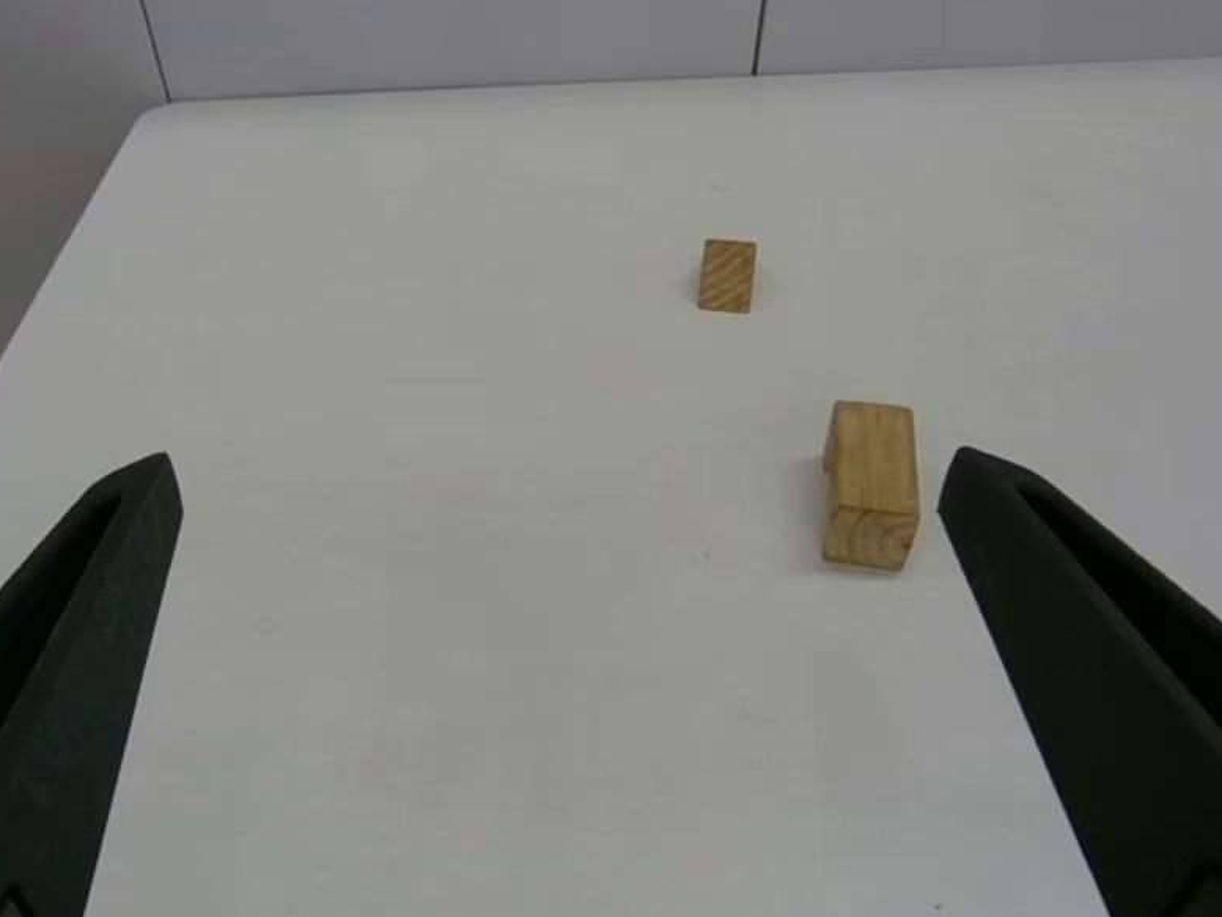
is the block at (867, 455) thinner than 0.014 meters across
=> No
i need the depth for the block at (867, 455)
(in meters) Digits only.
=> 0.38
